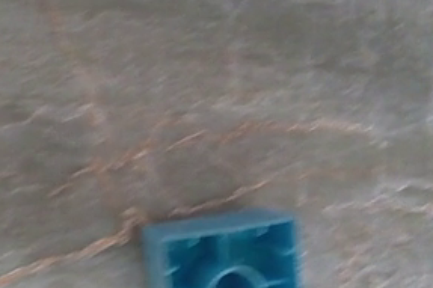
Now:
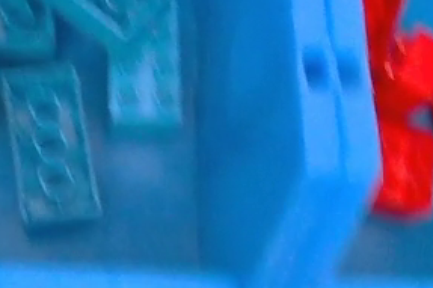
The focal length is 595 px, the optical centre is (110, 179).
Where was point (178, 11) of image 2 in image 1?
out of view
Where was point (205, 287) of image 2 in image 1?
out of view
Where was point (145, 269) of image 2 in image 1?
out of view
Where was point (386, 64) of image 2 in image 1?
out of view
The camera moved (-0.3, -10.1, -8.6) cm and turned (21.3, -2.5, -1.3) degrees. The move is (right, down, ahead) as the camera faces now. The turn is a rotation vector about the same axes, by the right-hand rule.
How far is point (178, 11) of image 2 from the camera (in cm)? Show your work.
In image 1: out of view, so can't triangulate
Depth by eye: about 30.0 cm
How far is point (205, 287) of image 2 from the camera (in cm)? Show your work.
In image 1: out of view, so can't triangulate
Depth by eye: about 20.4 cm
